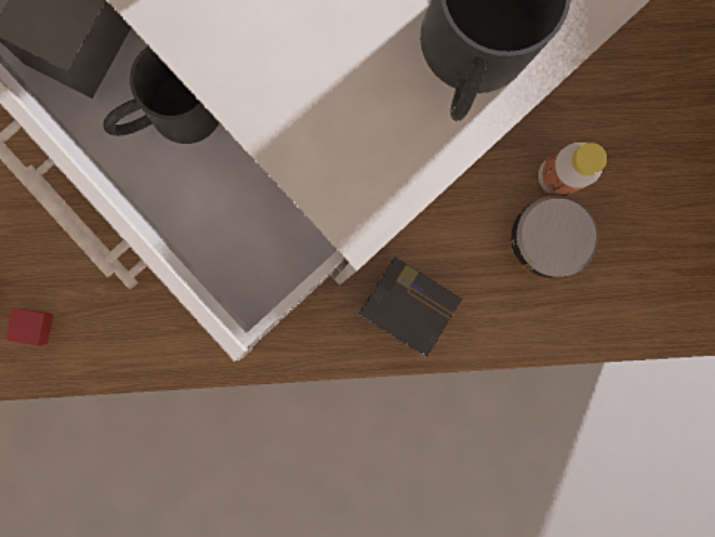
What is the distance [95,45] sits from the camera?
2.221 ft

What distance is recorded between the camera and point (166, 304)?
857mm

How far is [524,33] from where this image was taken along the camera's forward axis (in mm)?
634

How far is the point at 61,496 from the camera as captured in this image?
149.3cm

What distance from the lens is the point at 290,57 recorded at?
62.4cm

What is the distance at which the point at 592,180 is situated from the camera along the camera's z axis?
0.823 metres

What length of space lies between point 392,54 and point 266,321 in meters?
0.229

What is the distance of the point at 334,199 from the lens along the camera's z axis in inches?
24.38

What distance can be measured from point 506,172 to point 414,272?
6.07 inches

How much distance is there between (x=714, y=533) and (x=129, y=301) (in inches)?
48.99

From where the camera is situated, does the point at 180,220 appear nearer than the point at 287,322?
Yes

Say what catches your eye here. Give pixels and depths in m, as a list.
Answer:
- bottle (571, 168): 0.813 m
- box (61, 25): 0.650 m
- can (554, 236): 0.856 m

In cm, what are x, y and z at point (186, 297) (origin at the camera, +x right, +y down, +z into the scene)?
(-13.0, 2.2, 61.7)

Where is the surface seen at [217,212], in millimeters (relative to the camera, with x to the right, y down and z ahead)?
(-126, -50, 732)

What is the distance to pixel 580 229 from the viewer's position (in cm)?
85.8

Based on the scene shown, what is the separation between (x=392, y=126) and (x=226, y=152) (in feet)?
0.599

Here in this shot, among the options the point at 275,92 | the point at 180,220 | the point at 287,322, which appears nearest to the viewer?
the point at 275,92
